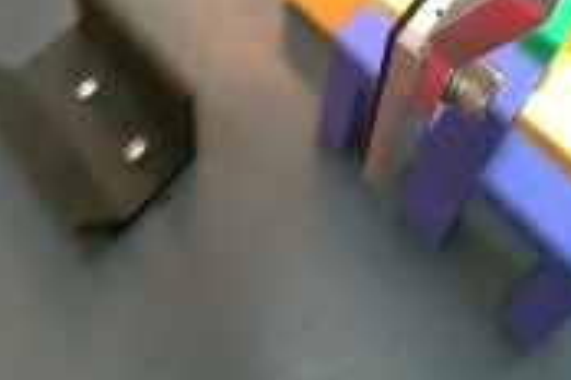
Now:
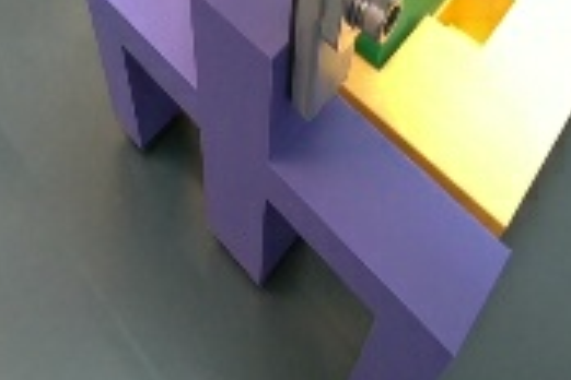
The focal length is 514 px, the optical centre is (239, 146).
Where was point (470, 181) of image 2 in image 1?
out of view
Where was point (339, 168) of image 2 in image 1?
[525, 164]
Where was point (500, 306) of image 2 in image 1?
out of view
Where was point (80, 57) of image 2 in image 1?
[278, 70]
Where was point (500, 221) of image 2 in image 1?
out of view
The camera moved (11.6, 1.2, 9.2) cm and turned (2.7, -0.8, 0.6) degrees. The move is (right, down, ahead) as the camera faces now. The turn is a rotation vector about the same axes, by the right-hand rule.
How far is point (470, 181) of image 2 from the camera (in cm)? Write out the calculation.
Match in image 1: out of view, so can't triangulate
Depth ~ 16.8 cm
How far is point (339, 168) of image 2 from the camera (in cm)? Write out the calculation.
Match in image 1: (525, 164)
Lens distortion: small
Without the rotation = (525, 164) rotated by (-2.7, 0.8, -0.6) degrees = (536, 185)
Disparity in x = 536 - 339 = 197 px
Pixels from centre = 536 - 239 = 297 px
Depth = (focal length * move right - pixels from centre * move ahead) / disparity = (514 * 11.6 - 297 * 9.2) / 197 = (5962.4 - 2732.4) / 197 = 3230 / 197 = 16.4 cm
